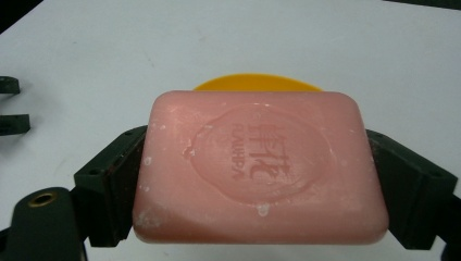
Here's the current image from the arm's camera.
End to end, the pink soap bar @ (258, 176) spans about 3 in.
